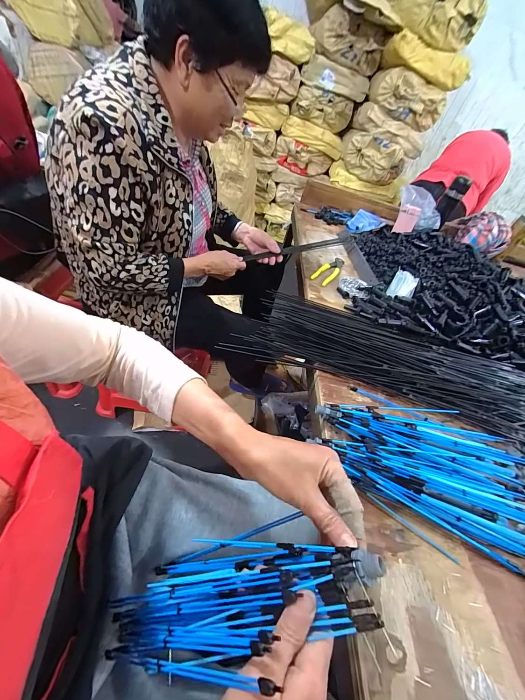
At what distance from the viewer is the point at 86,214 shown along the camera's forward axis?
0.527m

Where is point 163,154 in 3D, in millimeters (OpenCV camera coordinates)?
(-192, -379, 547)

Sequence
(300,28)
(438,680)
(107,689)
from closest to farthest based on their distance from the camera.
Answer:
(438,680)
(107,689)
(300,28)

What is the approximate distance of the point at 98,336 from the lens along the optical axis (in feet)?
1.047

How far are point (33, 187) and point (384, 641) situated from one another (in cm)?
108.8

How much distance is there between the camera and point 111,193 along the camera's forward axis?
51.9 cm

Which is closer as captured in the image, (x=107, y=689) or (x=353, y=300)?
(x=107, y=689)

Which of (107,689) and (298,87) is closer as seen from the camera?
(107,689)

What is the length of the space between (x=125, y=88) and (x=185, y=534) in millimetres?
734

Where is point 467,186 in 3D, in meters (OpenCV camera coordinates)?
(0.692, -0.552, 0.952)

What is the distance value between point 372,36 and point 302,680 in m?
2.291

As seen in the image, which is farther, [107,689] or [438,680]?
[107,689]

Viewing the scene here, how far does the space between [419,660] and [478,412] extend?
0.371 meters

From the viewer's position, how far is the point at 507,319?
66.5cm

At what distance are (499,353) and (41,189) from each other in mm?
1204

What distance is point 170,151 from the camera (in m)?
0.563

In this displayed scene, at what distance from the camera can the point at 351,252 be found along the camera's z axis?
0.860 metres

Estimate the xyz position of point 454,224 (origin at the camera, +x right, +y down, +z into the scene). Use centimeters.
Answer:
(75.3, -49.1, 110.4)

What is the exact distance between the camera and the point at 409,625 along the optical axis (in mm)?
301

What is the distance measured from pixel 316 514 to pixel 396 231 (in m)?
1.038

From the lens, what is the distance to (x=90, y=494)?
357 mm

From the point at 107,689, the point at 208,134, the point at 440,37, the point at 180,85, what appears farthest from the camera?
the point at 440,37

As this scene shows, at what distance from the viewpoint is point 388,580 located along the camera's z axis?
32.3 cm
